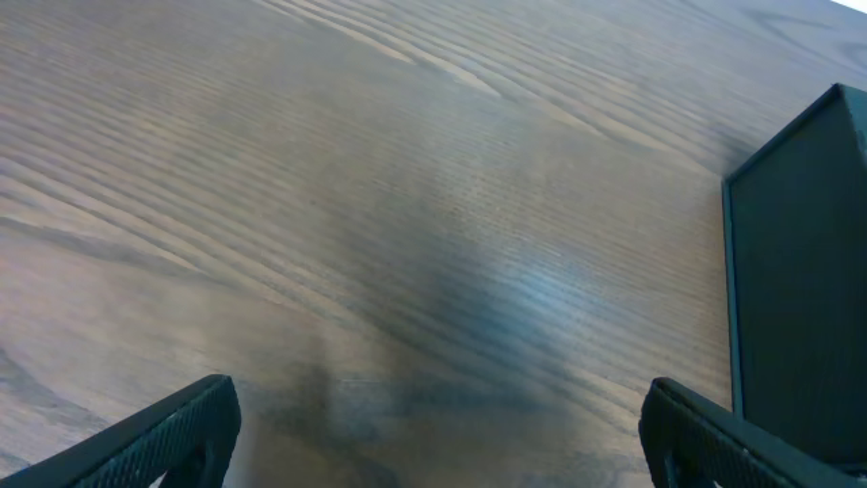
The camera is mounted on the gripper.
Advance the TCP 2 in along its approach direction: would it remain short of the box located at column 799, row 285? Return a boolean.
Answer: True
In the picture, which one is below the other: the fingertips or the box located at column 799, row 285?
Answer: The fingertips
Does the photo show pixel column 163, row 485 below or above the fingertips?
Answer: Below
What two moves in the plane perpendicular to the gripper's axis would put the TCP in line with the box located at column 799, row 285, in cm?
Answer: 16.3 cm right; 3.0 cm down
